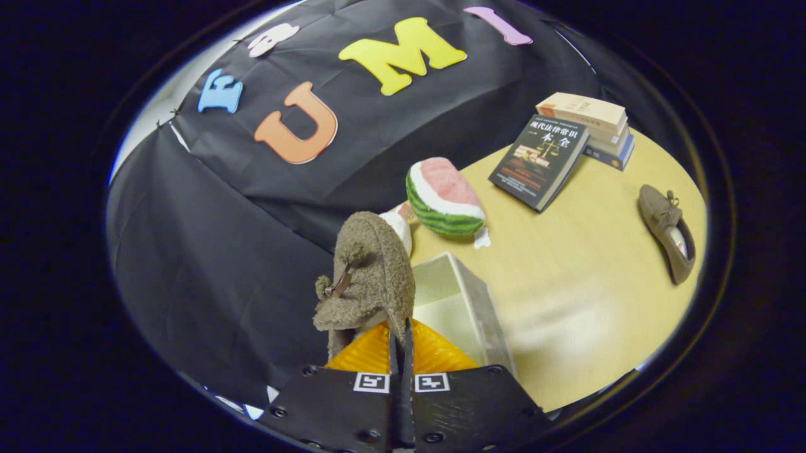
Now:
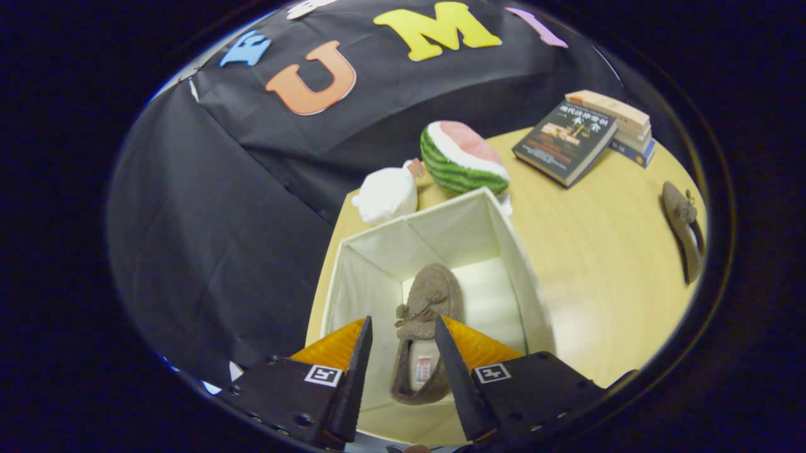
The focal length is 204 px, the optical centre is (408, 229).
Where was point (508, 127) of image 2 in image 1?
[487, 147]
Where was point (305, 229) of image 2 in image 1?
[320, 266]
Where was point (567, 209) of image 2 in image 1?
[539, 234]
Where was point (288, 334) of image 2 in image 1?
[318, 359]
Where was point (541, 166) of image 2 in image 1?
[515, 194]
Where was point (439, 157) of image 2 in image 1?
[422, 206]
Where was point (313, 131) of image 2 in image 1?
[310, 178]
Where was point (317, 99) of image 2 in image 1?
[306, 147]
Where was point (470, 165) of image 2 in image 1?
[448, 211]
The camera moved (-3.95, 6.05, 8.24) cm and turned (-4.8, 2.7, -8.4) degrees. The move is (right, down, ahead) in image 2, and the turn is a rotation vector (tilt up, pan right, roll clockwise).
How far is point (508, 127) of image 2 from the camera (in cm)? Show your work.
In image 1: (487, 147)
Lens distortion: too large to triangulate
Depth: about 56.6 cm
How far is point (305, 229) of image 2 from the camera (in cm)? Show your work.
In image 1: (320, 266)
Lens distortion: too large to triangulate
Depth: about 84.0 cm
